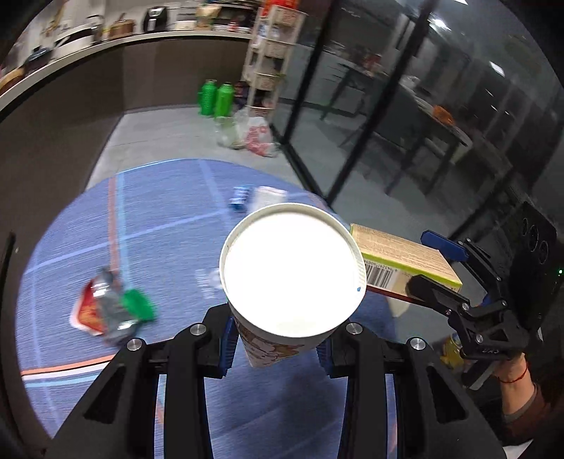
**Question:** Point to the white paper cup. (Use "can't see it" if it's out of view.)
**Answer:** (x=293, y=272)

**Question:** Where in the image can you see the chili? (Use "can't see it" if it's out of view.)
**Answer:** can't see it

**Question:** Pixel (x=435, y=150) vs pixel (x=311, y=133): is the first one nearer the camera? True or false?
**Answer:** True

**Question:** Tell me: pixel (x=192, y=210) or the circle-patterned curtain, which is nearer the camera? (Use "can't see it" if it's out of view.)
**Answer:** can't see it

